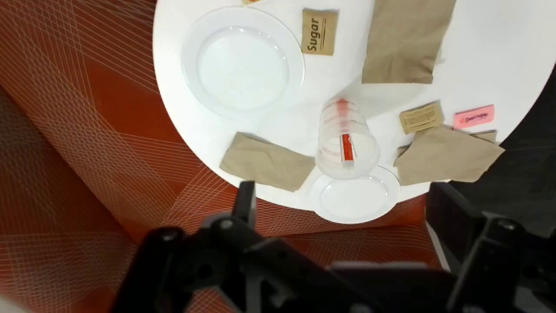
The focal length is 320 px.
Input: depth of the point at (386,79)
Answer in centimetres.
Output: 47 centimetres
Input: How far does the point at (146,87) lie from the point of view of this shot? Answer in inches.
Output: 32 inches
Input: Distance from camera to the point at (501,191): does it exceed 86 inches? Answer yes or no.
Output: no
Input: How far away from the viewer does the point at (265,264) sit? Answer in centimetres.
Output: 9 centimetres
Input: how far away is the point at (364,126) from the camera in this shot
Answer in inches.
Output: 18 inches
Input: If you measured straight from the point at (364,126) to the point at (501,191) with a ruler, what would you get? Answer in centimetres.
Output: 162 centimetres
